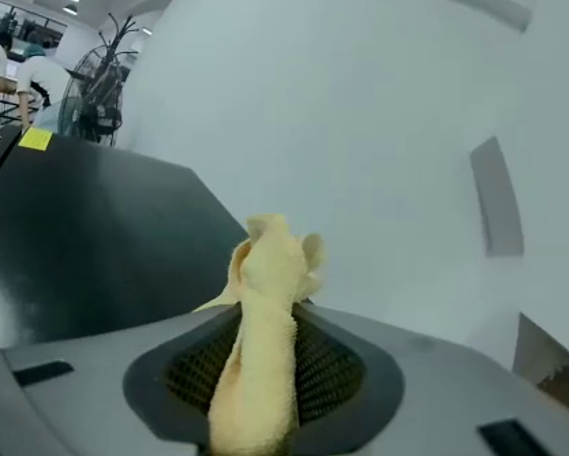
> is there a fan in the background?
yes, at the upper left
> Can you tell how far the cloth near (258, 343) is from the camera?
around 98 millimetres
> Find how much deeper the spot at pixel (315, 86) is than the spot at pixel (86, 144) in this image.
around 287 millimetres
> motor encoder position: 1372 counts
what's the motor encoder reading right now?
1372 counts
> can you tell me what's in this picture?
a gripper seen from its wrist camera holds a fuzzy cloth in front of a pale surface, with a dark panel on the left and a fan and people in the background.
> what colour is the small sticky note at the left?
the sticky note is bright yellow.
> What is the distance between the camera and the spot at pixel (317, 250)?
around 119 millimetres
